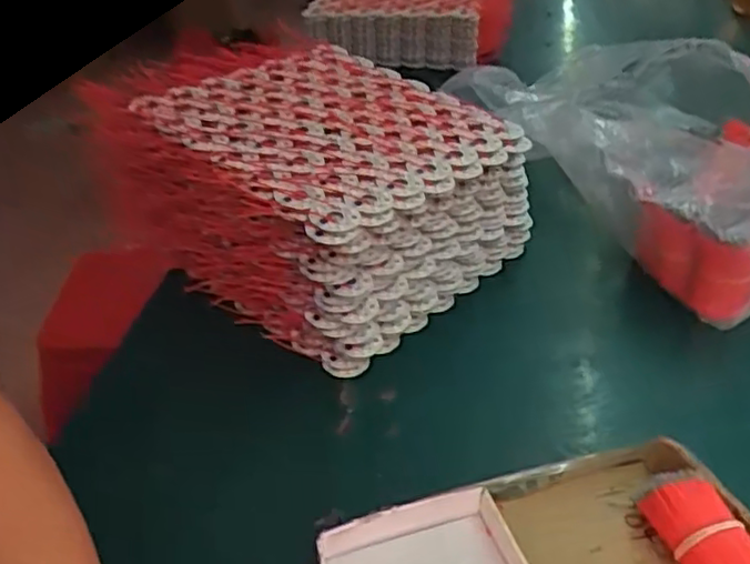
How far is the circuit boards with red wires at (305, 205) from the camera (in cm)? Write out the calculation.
Edge pixels: (79, 88), (490, 276)
Physical size ≈ 35.0 cm
Apparent size = √((490 − 79)² + (276 − 88)²) = 452 px
Focal length ≈ 730 px
Distance from the camera = focal length × physical size / apparent size = 730 × 35.0 / 452 = 56.5 cm
